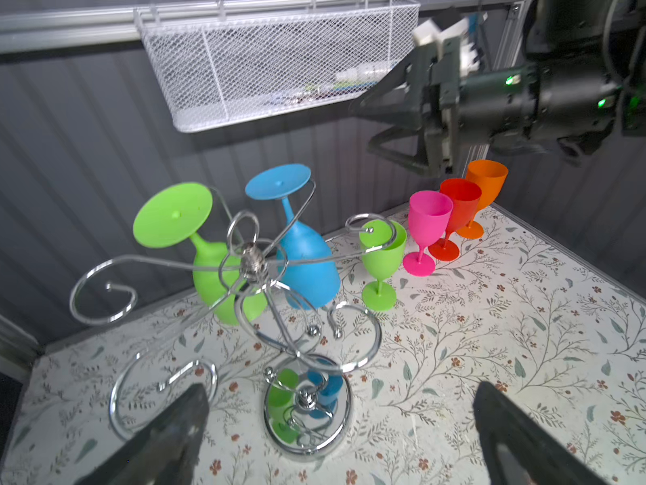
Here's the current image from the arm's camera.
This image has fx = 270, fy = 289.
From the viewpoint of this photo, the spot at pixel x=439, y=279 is 0.604 m away.
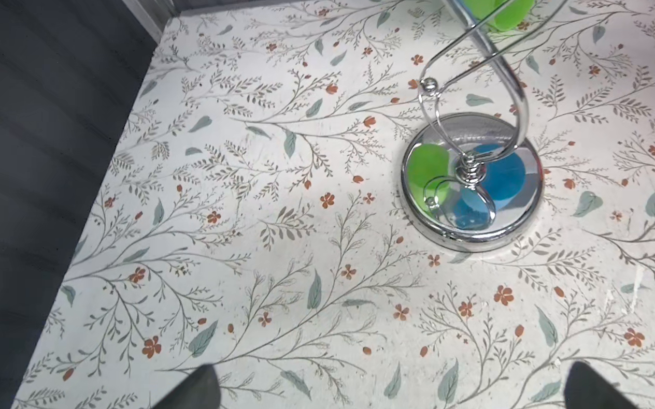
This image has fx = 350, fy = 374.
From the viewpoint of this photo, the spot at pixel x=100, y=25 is 0.547 m away.
